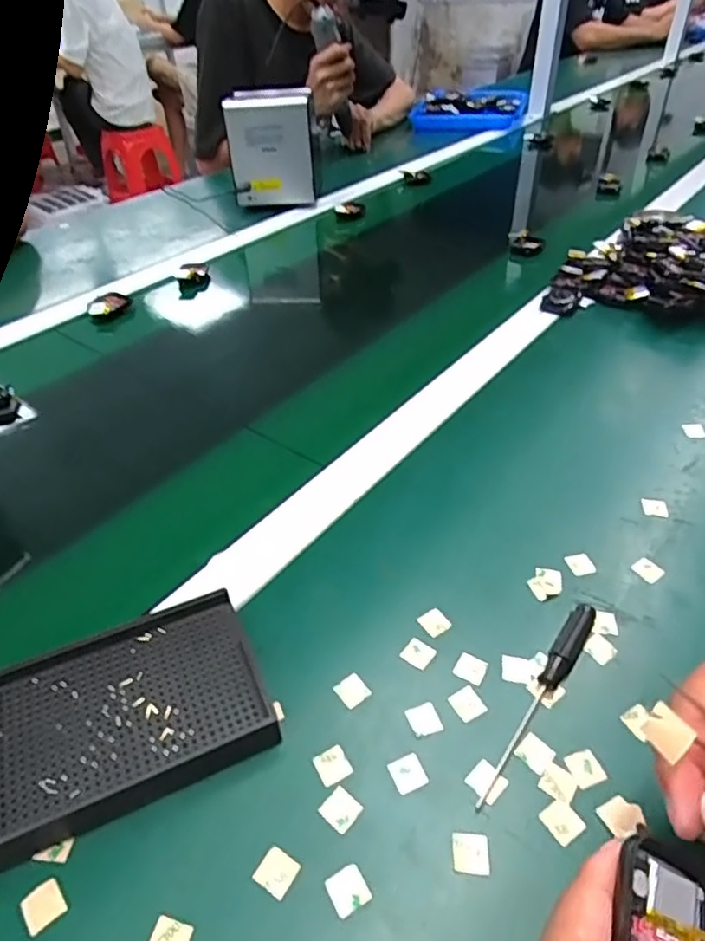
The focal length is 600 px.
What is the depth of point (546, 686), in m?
0.310
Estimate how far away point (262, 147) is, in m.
0.893
